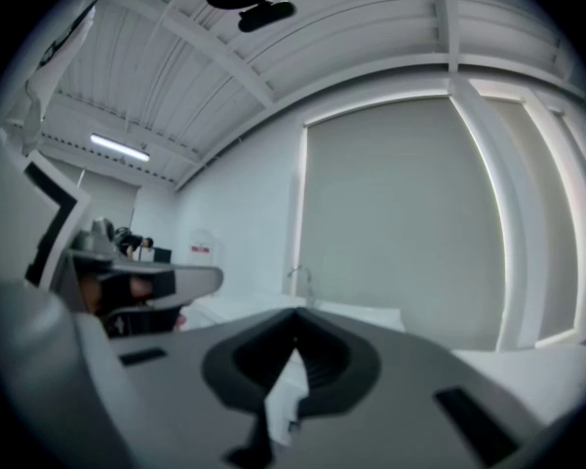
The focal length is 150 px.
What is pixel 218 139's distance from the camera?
82.33 inches

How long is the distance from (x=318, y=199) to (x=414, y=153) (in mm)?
849

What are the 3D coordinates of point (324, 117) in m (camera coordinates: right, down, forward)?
(0.324, -1.236, 1.297)

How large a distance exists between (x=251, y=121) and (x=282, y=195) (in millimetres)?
1228

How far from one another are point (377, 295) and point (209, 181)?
279.3cm

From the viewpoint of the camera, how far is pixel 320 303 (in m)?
0.86

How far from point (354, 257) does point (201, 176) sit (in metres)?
3.14

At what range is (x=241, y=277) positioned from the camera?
1325 mm

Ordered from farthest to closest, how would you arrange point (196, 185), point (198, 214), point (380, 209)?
point (196, 185) → point (198, 214) → point (380, 209)

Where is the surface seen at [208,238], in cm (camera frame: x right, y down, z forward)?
(-99.0, 4.2, 157.7)

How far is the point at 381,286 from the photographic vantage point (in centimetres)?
83.0

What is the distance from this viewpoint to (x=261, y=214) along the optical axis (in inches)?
51.65

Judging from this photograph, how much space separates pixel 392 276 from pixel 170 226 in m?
4.89

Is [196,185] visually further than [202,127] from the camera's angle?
Yes

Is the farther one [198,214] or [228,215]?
[198,214]

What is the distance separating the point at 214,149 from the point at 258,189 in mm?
1499

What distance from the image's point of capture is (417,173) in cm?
80.0

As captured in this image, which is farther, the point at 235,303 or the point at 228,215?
the point at 228,215

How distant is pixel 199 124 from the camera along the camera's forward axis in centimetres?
172.6

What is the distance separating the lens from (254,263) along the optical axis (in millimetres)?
1246

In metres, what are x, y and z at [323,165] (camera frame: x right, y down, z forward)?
(0.273, -0.631, 1.250)

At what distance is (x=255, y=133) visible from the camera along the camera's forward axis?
5.678 ft

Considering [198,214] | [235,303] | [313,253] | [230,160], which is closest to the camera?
[235,303]
